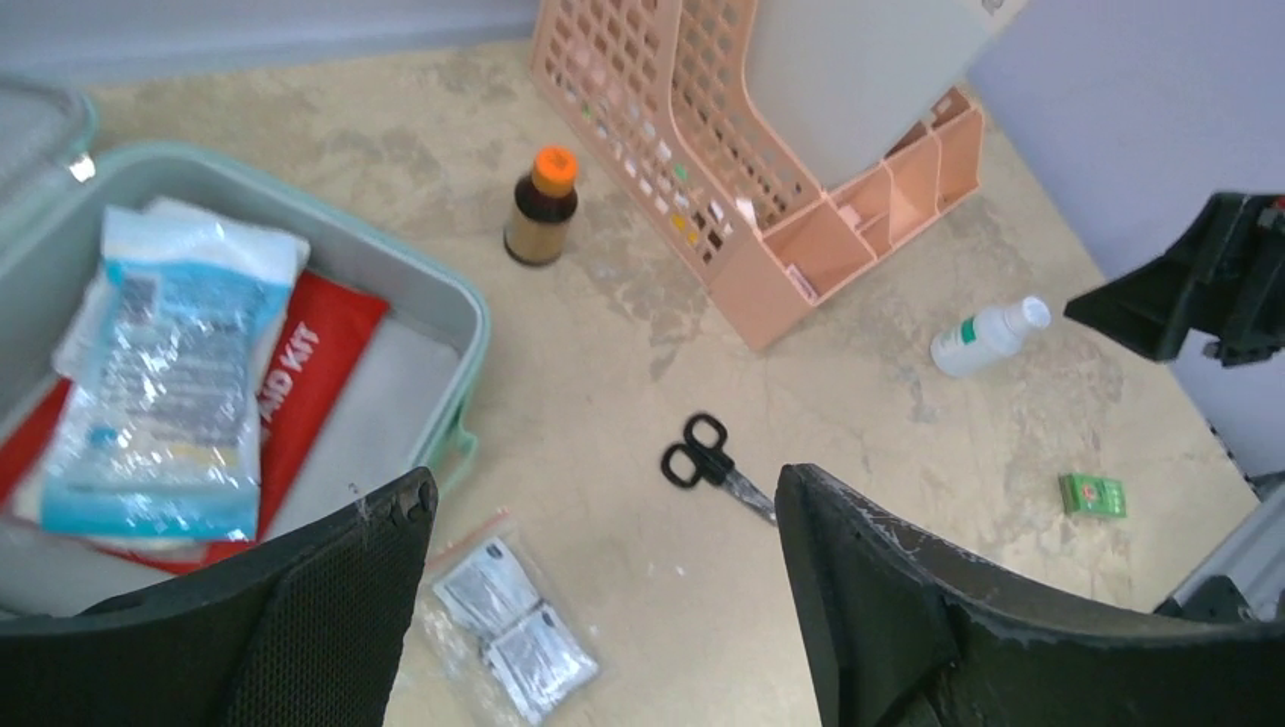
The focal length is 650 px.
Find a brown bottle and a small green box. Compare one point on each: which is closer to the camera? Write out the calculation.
Brown bottle: at (546, 200), depth: about 43.4 cm
Small green box: at (1090, 492), depth: about 58.0 cm
Comparison: 43.4 < 58.0
Closer to the camera: brown bottle
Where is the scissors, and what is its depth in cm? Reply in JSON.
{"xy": [711, 462], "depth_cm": 48.2}
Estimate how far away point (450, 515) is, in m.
0.412
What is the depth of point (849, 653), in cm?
11.4
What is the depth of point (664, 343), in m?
0.512
